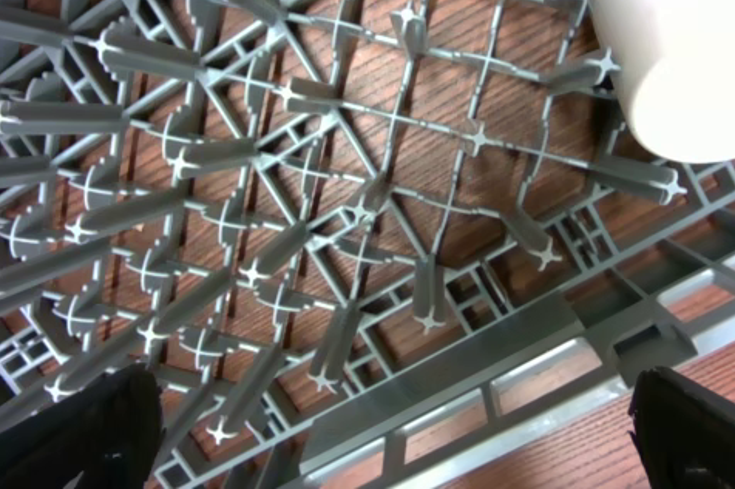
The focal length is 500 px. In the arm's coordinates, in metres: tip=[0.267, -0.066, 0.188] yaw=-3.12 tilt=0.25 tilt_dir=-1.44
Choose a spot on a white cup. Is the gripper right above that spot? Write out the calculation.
White cup: at (704, 28)
Spot straight below the gripper: (409, 209)
Offset right in the picture ≈ 0.097 m
Offset up in the picture ≈ 0.080 m
Picture right, in the arm's axes = (cos(yaw), sin(yaw)) = (cos(-3.12), sin(-3.12)) = (-1.000, -0.022)
Picture up, in the arm's axes = (-sin(yaw), cos(yaw)) = (0.022, -1.000)
Move = offset right * picture right + offset up * picture up = 0.097 * (-1.000, -0.022) + 0.080 * (0.022, -1.000) = (-0.095, -0.082) m
Goal = tip + move = (0.267, -0.066) + (-0.095, -0.082) = (0.172, -0.148) m
Distance to move = sqrt((-0.095)^2 + (-0.082)^2) = 0.125 m
Lined up (within 0.02 m)? 0.125 >= 0.02, so no
